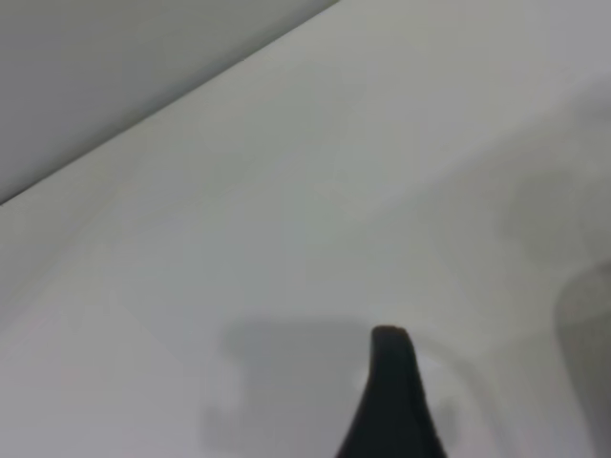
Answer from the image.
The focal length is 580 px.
Find the distance between the white table @ (286, 191) and the camera. (in centimetres) Roughly is fine. Reply in plain English.
=> The range from the camera to the white table @ (286, 191) is 43 cm.
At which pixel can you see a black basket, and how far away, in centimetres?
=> The camera can't see the black basket from here.
